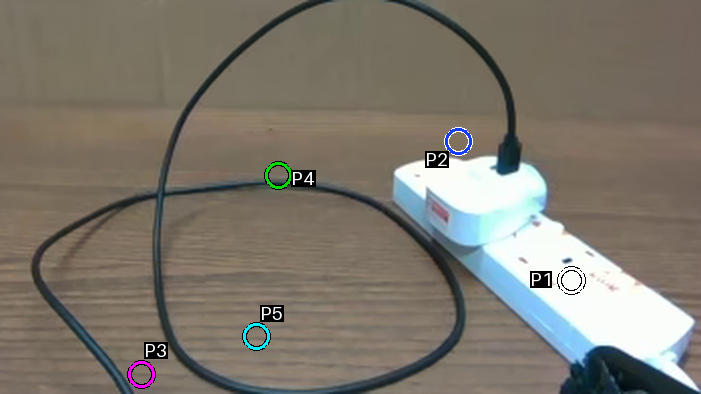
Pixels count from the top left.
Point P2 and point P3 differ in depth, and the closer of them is point P3.
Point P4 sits 51.8 centimeters from the camera.
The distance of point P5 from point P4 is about 17.9 centimeters.
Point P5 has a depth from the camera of 36.6 centimeters.
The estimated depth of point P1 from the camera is 38.0 centimeters.
